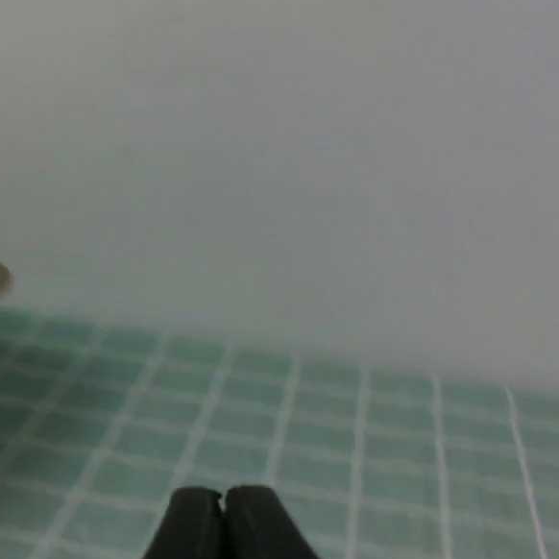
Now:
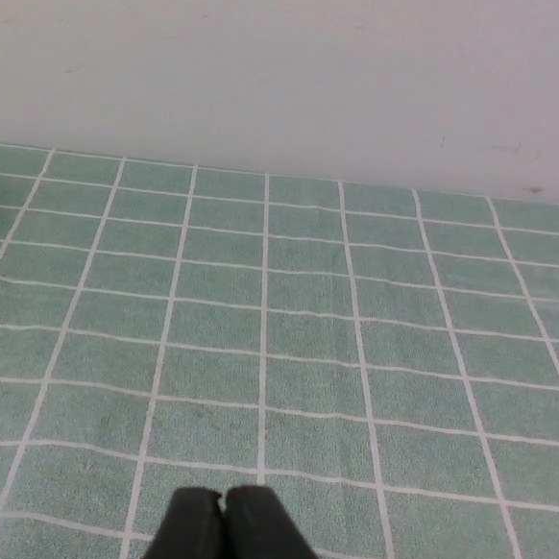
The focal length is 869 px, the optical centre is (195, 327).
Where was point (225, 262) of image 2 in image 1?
[318, 452]
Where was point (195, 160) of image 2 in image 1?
[299, 350]
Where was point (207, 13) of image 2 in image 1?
[312, 222]
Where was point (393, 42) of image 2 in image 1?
[486, 253]
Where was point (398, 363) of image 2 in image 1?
out of view
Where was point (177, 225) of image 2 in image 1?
[276, 413]
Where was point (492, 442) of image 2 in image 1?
out of view
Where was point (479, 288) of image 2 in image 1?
out of view
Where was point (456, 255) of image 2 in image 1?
[548, 458]
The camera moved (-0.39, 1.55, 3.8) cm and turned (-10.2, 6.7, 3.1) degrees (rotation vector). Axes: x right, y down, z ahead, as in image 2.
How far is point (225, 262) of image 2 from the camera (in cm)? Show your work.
In image 1: (318, 452)
Lens distortion: small
With the camera's turn undone = (318, 452) rotated by (10.2, -6.7, -3.1) degrees = (217, 292)
Parallax in y = 292 - 262 = 30 px
Pixels from centre = 292 - 327 = -35 px
Depth = (focal length * move down - pixels from centre * move ahead) / parallax = (869 * 1.55 - (-35) * 3.8) / 30 = (1346.95 - (-133)) / 30 = 1479.95 / 30 = 49.3 cm
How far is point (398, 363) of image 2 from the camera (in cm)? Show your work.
In image 1: out of view, so can't triangulate
Depth ≈ 42.4 cm
